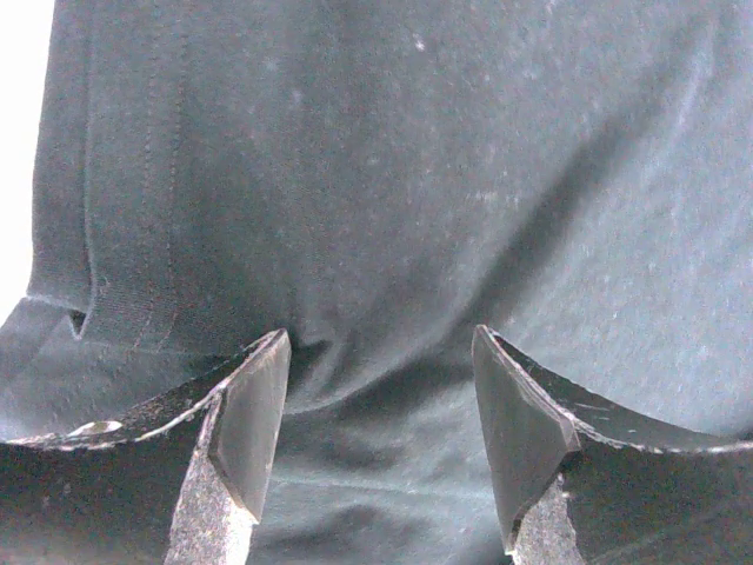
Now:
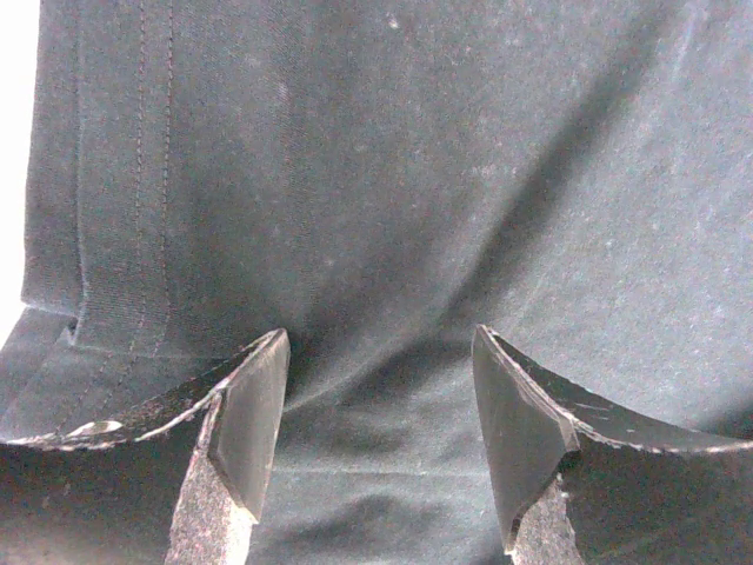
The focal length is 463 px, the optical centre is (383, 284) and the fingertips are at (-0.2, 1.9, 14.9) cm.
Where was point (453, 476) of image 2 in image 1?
[440, 494]
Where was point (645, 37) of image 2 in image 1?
[653, 85]
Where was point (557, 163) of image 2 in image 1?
[562, 196]
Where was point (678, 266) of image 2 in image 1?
[669, 305]
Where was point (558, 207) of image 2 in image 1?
[561, 240]
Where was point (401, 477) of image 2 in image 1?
[390, 493]
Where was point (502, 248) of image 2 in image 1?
[506, 276]
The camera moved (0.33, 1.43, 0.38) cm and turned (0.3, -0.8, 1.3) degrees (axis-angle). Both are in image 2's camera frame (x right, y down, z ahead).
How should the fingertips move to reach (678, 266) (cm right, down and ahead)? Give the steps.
In image 1: (669, 305)
Lens distortion: small
Without the rotation = (669, 305) rotated by (-0.3, 0.8, -1.3) degrees = (679, 301)
Disparity in y = 301 - 266 = 35 px
Pixels from centre = 301 - 284 = 17 px
Depth = (focal length * move down - pixels from centre * move ahead) / disparity = (463 * 1.43 - 17 * 0.38) / 35 = (662.09 - 6.46) / 35 = 655.63 / 35 = 18.7 cm
Right of the camera ≈ 12.1 cm
Down from the camera ≈ -0.7 cm
Offset = (right, down, depth) - fingertips = (12.1, -0.7, 18.7) - (-0.2, 1.9, 14.9) = (12.3, -2.6, 3.8) cm
Would the fingertips close on that exact spot? no
